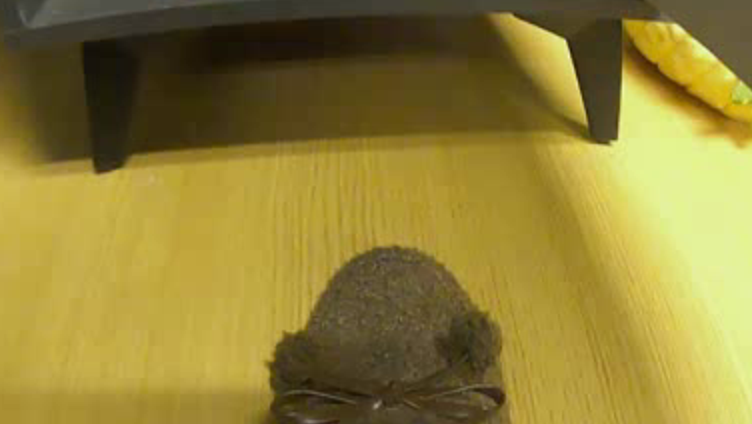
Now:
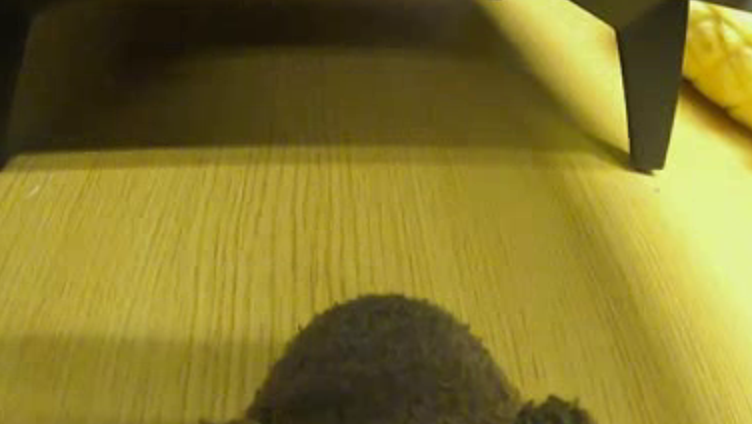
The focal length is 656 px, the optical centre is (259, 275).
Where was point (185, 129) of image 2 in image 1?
[257, 130]
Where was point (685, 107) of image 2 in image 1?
[639, 90]
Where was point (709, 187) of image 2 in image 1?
[659, 151]
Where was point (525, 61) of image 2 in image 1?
[514, 56]
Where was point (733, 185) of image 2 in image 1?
[683, 148]
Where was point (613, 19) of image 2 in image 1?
[563, 33]
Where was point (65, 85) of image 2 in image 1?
[162, 96]
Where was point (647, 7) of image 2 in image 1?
[586, 25]
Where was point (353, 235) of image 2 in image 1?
[381, 201]
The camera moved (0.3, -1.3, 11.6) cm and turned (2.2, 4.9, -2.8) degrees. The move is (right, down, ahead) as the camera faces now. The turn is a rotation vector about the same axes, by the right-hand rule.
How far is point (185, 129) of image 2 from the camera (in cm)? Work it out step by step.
Match in image 1: (257, 130)
Lens distortion: too large to triangulate
Estimated depth ~ 30.2 cm
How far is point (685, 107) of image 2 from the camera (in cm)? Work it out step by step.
Match in image 1: (639, 90)
Lens distortion: too large to triangulate
Estimated depth ~ 33.9 cm
